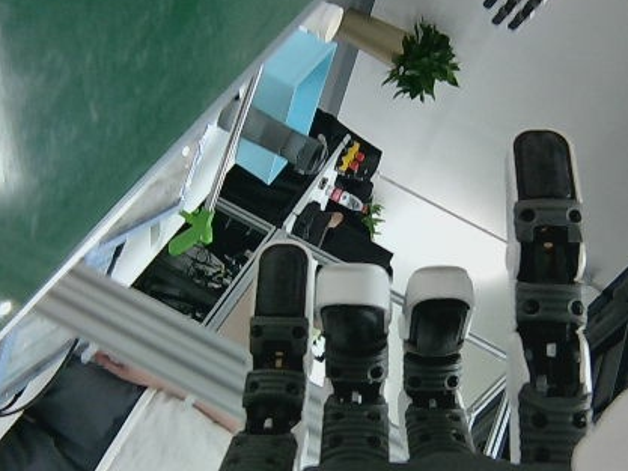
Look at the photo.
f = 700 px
How far away does the spot at pixel [324, 279] sit from the point where this was shot? -> 19.7 cm
Which one is farther, camera-wise: the spot at pixel [122, 200] or the spot at pixel [526, 306]? -> The spot at pixel [122, 200]
Next: the spot at pixel [67, 420] or the spot at pixel [562, 252], which is closer to the camera? -> The spot at pixel [562, 252]
What's the distance from my viewpoint to the spot at pixel [41, 209]? -> 40.5 cm
How much distance separates the camera from the spot at pixel [176, 66]? -> 46.0 cm
How far would I have to move to get from the spot at pixel [526, 306] to the spot at pixel [122, 200] in a straight line? -> 38.0 cm
